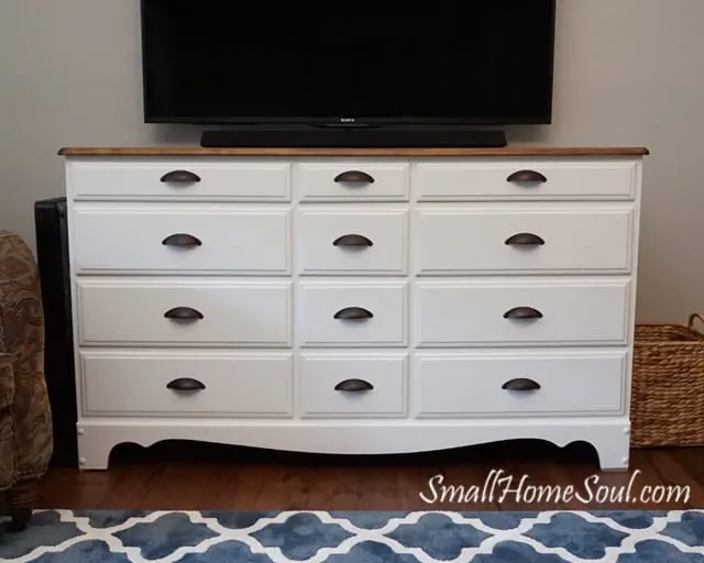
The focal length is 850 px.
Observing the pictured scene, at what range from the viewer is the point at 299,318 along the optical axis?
2.37 metres

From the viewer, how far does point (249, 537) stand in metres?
2.00

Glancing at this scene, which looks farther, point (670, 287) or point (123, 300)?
point (670, 287)

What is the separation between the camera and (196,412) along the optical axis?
7.94ft

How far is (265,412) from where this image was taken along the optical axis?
7.93ft

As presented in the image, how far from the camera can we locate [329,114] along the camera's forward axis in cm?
268

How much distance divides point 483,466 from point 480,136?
1.01m

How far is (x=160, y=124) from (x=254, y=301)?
890 mm

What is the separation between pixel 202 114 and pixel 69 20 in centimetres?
61

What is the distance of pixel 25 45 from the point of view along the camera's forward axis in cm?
288

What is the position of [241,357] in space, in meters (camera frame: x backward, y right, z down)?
(-2.39, -0.31, 0.22)

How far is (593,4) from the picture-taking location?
2869 millimetres

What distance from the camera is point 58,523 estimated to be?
2.07 m

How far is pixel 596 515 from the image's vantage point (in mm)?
2127

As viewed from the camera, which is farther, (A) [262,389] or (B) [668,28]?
(B) [668,28]

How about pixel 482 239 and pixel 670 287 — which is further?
pixel 670 287

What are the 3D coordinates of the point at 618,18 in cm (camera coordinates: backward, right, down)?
(-288, 91, -89)

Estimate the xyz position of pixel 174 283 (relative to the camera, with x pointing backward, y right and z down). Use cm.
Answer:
(-236, -49, 0)

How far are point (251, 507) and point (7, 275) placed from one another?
836 millimetres

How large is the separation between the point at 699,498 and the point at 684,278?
3.37ft

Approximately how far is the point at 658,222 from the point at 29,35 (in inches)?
89.3
